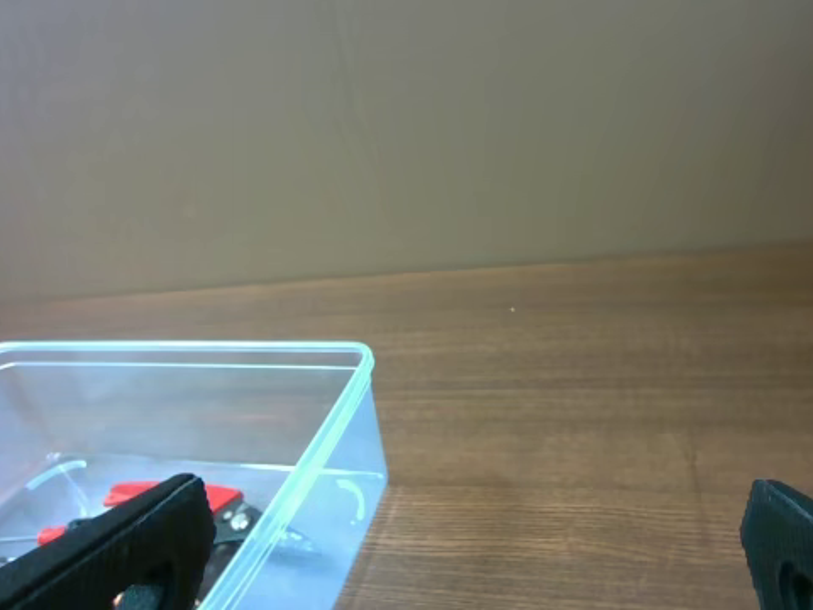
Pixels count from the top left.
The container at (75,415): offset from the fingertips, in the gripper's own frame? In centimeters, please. The hand-frame displacement from the fingertips to the container at (75,415) is 30.3 centimetres left, 17.4 centimetres down and 26.0 centimetres forward.
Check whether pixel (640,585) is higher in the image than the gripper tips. No.
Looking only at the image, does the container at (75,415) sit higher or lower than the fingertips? The container at (75,415) is higher in the image.
